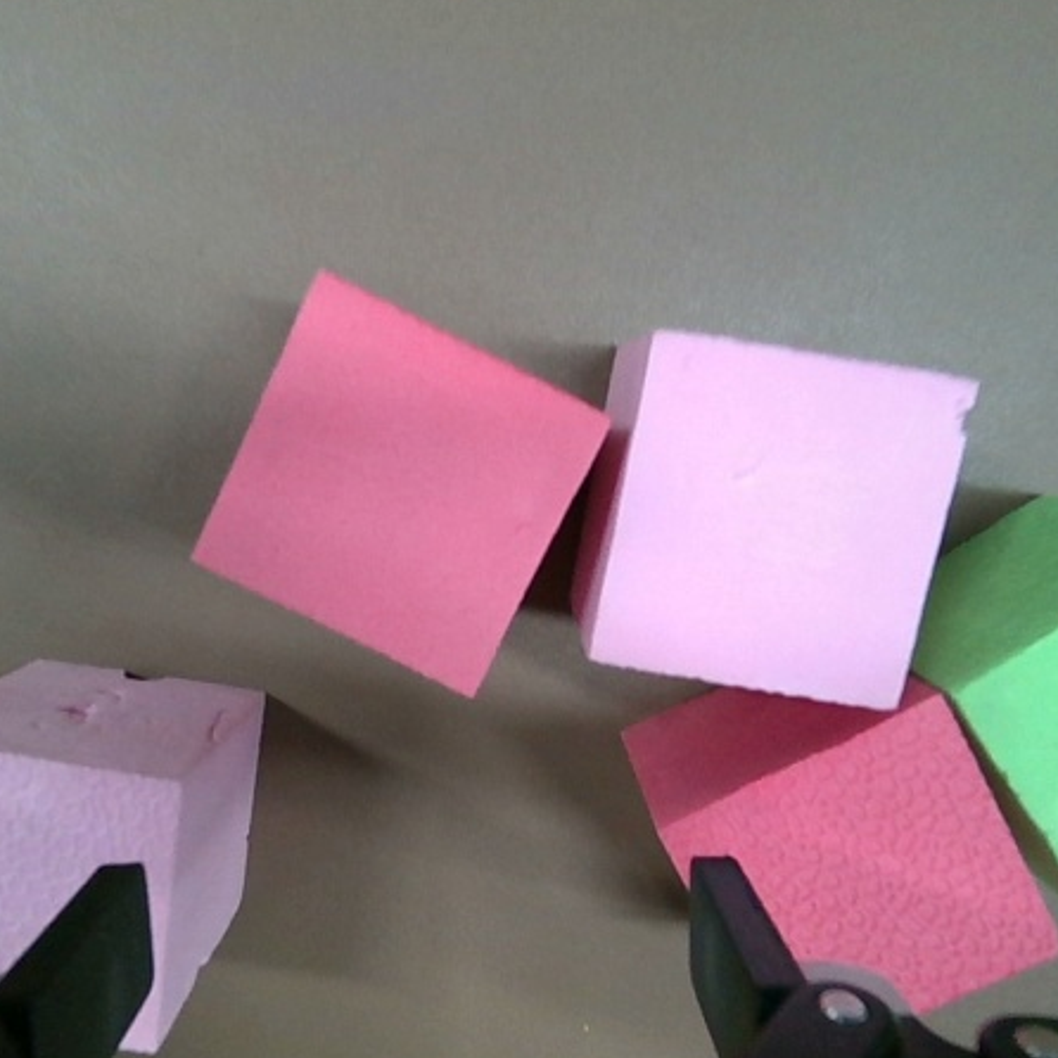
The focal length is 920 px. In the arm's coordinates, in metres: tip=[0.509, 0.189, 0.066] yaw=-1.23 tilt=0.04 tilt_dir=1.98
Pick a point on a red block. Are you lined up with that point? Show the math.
Red block: pixel (845, 843)
Where the gripper would land: (449, 736)
Offset right in the picture ≈ 0.080 m
Offset up in the picture ≈ 0.000 m
Picture right, in the arm's axes = (cos(yaw), sin(yaw)) = (cos(-1.23), sin(-1.23)) = (0.334, -0.942)
Picture up, in the arm's axes = (-sin(yaw), cos(yaw)) = (0.942, 0.334)
Move = offset right × picture right + offset up × picture up = 0.080 × (0.334, -0.942) + 0.000 × (0.942, 0.334) = (0.027, -0.075) m
Target = tip + move = (0.509, 0.189) + (0.027, -0.075) = (0.536, 0.114) m
Length of the move = √(0.027² + (-0.075)²) = 0.080 m
Lined up (within 0.02 m)? 0.080 ≥ 0.02, so no
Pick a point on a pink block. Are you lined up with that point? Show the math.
Pink block: pixel (779, 520)
Where the gripper would land: (449, 736)
Offset right in the picture ≈ 0.064 m
Offset up in the picture ≈ 0.062 m
Picture right, in the arm's axes = (cos(yaw), sin(yaw)) = (cos(-1.23), sin(-1.23)) = (0.334, -0.942)
Picture up, in the arm's axes = (-sin(yaw), cos(yaw)) = (0.942, 0.334)
Move = offset right × picture right + offset up × picture up = 0.064 × (0.334, -0.942) + 0.062 × (0.942, 0.334) = (0.080, -0.040) m
Target = tip + move = (0.509, 0.189) + (0.080, -0.040) = (0.589, 0.149) m
Length of the move = √(0.080² + (-0.040)²) = 0.089 m
Lined up (within 0.02 m)? 0.089 ≥ 0.02, so no
